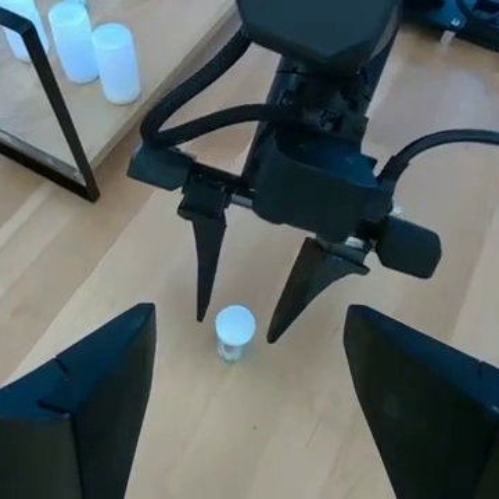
how wide the white cap at (234, 320) is (centimetres)? Digits only. 2.7
